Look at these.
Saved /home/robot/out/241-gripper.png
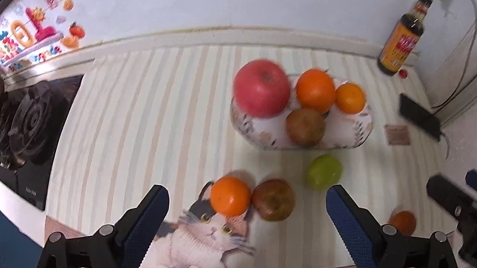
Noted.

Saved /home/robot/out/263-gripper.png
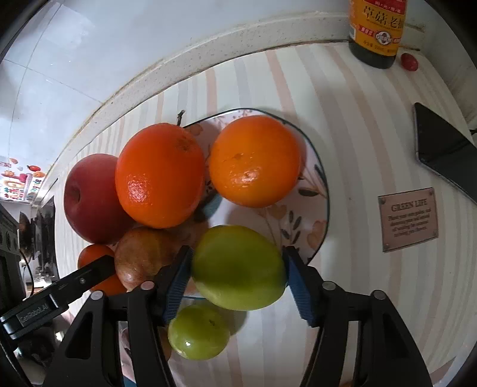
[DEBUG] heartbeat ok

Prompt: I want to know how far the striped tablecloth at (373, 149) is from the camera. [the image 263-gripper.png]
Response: 12cm

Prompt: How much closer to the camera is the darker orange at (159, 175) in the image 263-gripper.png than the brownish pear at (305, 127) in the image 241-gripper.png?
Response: 19cm

